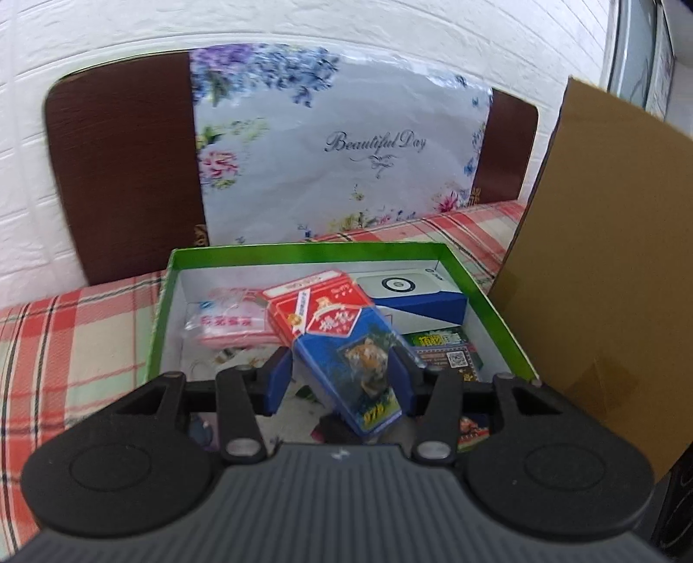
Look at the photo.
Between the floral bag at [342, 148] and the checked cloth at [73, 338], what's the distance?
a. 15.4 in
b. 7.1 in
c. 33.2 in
a. 15.4 in
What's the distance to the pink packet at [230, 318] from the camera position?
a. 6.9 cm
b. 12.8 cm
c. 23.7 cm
c. 23.7 cm
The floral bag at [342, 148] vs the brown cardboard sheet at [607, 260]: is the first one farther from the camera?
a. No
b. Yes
b. Yes
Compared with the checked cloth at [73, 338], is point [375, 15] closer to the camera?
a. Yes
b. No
b. No
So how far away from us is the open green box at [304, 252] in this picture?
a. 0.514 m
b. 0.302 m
b. 0.302 m
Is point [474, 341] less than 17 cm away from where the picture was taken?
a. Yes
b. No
b. No
